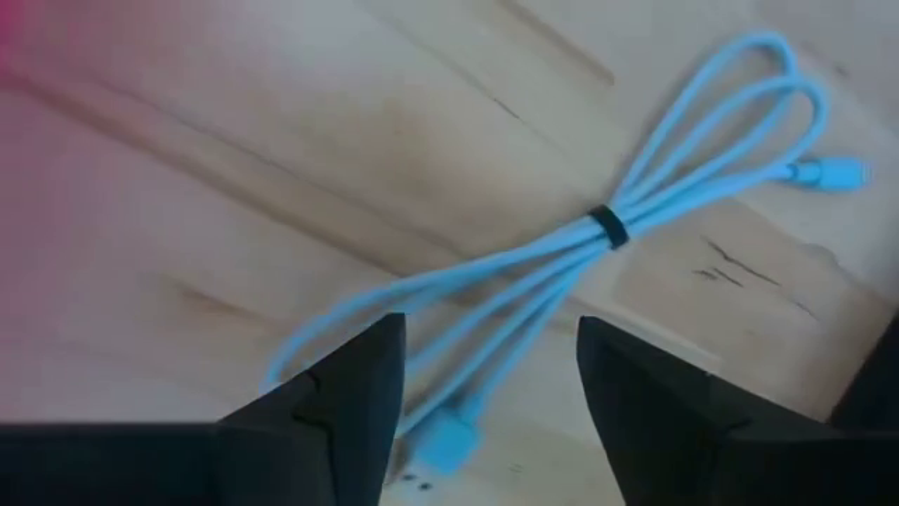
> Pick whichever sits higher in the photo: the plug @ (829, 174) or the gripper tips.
the plug @ (829, 174)
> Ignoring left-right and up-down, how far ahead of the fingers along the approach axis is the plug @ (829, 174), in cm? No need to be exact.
3 centimeters
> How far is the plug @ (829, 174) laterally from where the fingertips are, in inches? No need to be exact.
right 4 inches
